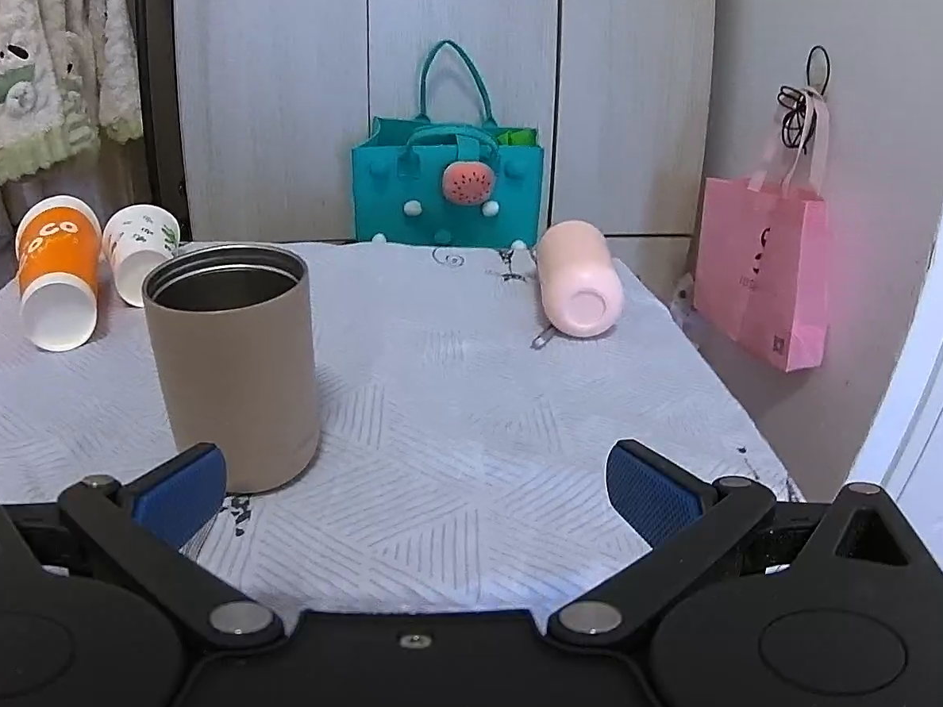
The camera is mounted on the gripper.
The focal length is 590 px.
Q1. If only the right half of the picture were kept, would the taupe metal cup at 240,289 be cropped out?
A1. yes

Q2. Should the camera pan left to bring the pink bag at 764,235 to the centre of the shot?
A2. no

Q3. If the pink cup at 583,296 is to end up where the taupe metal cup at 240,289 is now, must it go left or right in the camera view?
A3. left

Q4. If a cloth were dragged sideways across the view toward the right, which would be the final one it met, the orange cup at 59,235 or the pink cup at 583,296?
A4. the pink cup

